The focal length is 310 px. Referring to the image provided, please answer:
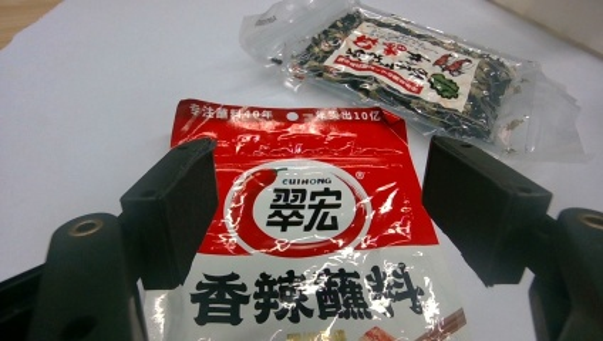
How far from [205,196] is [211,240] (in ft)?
0.254

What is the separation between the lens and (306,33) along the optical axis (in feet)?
0.958

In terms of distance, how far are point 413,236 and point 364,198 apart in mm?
35

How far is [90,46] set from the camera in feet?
0.911

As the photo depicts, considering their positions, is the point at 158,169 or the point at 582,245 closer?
the point at 582,245

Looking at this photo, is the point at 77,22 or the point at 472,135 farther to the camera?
the point at 77,22

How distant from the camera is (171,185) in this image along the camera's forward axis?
7.5 centimetres

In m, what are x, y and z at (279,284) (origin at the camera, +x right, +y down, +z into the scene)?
(-0.010, 0.056, 0.150)

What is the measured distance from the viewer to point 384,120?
0.705ft

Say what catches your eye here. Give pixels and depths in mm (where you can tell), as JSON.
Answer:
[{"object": "packet", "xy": [313, 228], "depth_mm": 175}, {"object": "clear bag", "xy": [411, 67]}]

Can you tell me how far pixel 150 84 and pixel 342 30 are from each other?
184mm

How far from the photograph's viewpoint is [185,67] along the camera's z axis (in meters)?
0.269

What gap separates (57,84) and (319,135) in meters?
0.211

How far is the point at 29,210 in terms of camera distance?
170 mm

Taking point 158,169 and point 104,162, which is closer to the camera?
point 158,169

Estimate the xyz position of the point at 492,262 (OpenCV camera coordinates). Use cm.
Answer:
(5.0, 2.4, 7.9)

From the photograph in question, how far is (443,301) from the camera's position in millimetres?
153

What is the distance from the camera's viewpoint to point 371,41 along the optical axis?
292 mm
